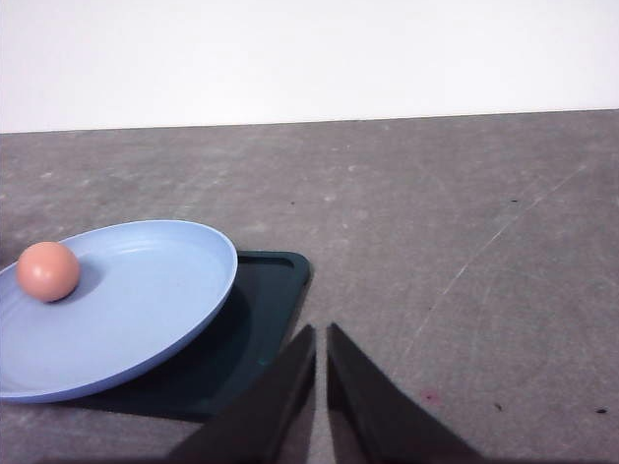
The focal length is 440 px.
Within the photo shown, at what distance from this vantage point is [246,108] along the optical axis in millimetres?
720

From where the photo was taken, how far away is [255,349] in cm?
29.3

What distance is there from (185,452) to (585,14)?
28.27 inches

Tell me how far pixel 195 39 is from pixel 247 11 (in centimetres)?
9.3

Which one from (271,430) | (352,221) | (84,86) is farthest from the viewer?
(84,86)

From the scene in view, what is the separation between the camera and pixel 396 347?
28.9 cm

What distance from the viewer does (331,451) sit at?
0.233 meters

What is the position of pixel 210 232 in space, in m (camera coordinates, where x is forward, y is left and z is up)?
(0.378, 0.084, 0.000)

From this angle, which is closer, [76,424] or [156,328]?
[76,424]

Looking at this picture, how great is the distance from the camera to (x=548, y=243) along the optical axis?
371 millimetres

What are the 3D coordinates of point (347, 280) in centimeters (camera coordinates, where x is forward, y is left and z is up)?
(35.4, -3.1, -3.9)

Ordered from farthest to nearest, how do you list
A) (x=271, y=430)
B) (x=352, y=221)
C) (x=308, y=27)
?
(x=308, y=27)
(x=352, y=221)
(x=271, y=430)

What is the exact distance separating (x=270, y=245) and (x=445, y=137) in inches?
12.88

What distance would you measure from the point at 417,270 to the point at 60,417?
262 millimetres

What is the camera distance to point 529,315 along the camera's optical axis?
30.2 centimetres

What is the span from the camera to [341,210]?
45.4 cm

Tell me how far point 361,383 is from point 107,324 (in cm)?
28.6

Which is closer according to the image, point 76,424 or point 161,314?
point 76,424

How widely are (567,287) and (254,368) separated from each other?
0.230m

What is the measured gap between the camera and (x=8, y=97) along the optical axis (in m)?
0.775

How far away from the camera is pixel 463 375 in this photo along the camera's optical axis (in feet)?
0.870

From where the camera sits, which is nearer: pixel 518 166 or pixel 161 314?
pixel 161 314

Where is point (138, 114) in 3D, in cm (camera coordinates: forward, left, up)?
(75.5, 28.6, 19.7)
